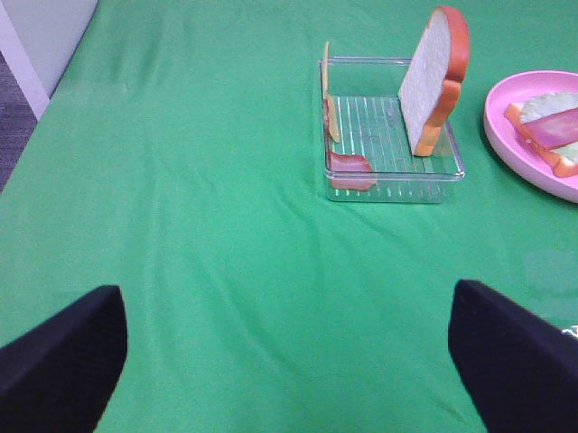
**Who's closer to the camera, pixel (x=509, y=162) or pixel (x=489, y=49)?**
pixel (x=509, y=162)

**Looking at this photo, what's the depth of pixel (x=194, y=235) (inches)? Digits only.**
16.9

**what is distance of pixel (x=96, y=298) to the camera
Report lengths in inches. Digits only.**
4.2

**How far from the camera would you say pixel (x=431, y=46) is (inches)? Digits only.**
18.4

